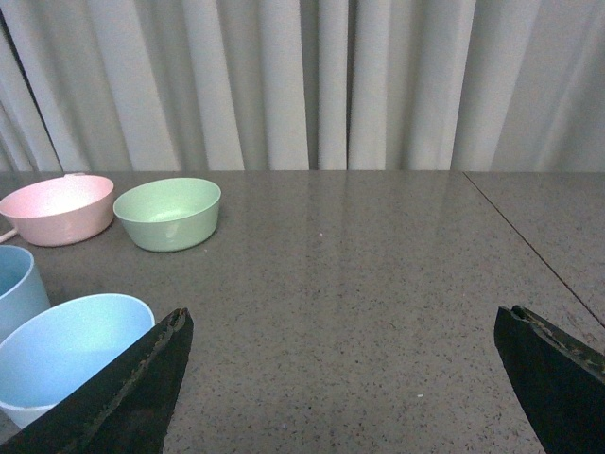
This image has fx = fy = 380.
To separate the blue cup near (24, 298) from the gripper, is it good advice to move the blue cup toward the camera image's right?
no
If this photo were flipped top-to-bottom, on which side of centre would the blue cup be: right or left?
left
